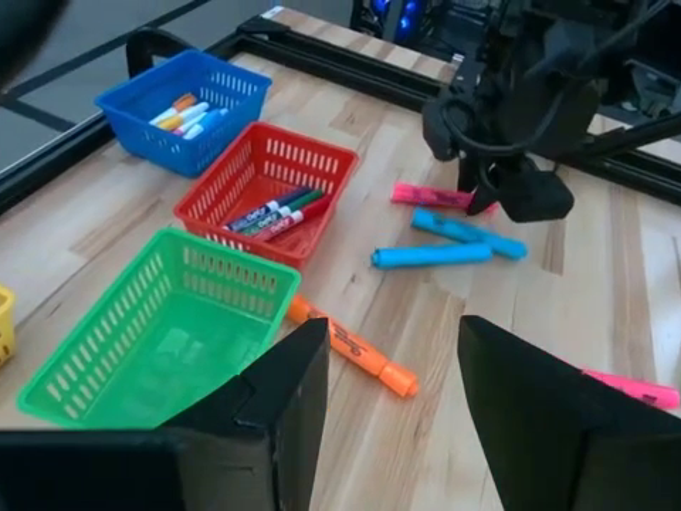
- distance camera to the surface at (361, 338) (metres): 0.356
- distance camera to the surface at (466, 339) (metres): 0.101
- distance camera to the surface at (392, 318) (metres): 0.392
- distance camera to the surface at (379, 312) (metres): 0.395
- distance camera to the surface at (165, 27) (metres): 2.588
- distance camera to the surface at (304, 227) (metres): 0.447
